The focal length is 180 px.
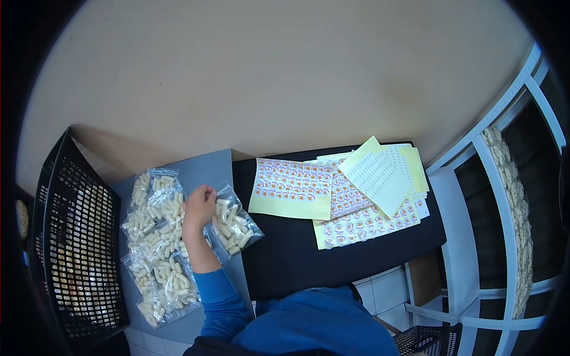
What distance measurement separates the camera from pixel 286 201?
47.3cm

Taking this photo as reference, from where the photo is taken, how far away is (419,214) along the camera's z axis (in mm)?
467

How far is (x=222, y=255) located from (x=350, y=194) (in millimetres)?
358

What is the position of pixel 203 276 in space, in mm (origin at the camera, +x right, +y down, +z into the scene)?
(-157, 153, 259)

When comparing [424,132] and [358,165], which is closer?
[358,165]

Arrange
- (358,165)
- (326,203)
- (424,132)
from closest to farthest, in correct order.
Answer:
(326,203)
(358,165)
(424,132)

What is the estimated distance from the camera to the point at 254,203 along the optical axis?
0.475 metres

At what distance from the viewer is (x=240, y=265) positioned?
349mm

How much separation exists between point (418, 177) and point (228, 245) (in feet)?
1.978

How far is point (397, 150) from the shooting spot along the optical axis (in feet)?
1.764

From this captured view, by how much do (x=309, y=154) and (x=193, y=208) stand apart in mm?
364

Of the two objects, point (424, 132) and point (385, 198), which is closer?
point (385, 198)

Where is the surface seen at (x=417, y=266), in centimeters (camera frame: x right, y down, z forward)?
(82.9, 53.6, 94.4)

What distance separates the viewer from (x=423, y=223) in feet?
1.488

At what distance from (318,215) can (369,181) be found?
0.189m

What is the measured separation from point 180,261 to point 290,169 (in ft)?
1.217

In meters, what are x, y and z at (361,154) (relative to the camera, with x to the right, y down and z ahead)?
(0.198, -0.098, 0.514)

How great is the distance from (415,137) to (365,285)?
1104 millimetres

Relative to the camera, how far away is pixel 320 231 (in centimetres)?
45.0

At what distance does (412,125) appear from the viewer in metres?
0.541

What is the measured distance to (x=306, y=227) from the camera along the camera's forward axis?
0.453 metres

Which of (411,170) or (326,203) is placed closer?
(326,203)

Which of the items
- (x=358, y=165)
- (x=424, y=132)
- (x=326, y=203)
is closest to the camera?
(x=326, y=203)
